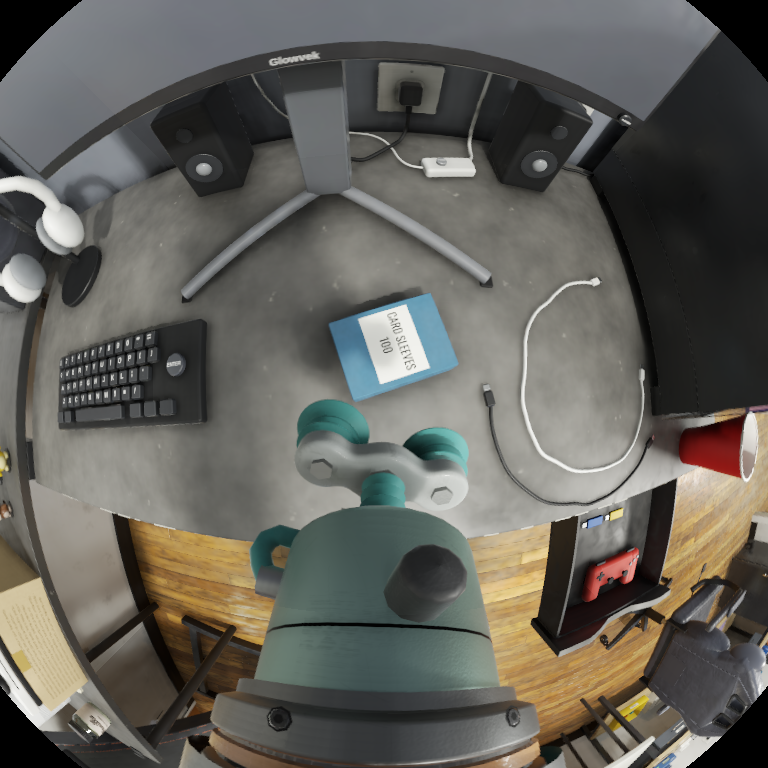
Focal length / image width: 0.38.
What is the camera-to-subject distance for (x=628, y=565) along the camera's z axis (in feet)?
1.196

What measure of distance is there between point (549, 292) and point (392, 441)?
24.9 centimetres

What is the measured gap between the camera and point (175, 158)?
0.215 metres

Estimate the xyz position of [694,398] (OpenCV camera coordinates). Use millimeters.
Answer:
(367, 17, 208)

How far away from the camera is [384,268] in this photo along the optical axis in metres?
0.293

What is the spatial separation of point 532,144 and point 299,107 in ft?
0.859

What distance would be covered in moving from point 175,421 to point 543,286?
1.422 ft

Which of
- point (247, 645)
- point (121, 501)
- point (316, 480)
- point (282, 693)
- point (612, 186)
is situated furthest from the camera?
point (247, 645)

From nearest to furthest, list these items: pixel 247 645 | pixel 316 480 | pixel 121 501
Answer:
1. pixel 316 480
2. pixel 121 501
3. pixel 247 645

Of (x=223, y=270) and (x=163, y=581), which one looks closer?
(x=223, y=270)

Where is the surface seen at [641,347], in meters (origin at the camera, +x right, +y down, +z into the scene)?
(0.359, -0.051, 0.297)

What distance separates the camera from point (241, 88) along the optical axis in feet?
0.713

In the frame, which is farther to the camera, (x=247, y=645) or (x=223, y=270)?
(x=247, y=645)

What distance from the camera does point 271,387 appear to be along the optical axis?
27.3cm

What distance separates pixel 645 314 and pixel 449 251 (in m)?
0.321

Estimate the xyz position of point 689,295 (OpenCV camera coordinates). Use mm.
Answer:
(364, -105, 202)

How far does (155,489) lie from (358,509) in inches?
13.10

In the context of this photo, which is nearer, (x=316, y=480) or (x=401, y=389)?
(x=316, y=480)

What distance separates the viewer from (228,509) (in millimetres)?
255

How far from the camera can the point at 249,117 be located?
0.273 metres

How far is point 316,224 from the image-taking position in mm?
297

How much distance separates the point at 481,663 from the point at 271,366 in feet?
0.925

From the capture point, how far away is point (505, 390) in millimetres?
281
